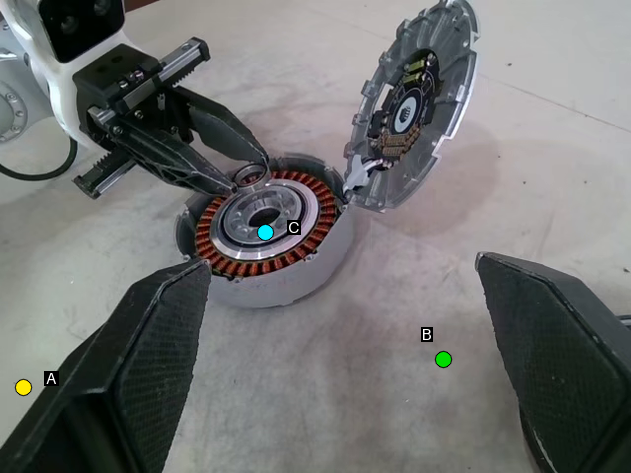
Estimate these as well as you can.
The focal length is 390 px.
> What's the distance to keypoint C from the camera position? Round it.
19 centimetres.
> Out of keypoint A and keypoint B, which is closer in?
Keypoint B.
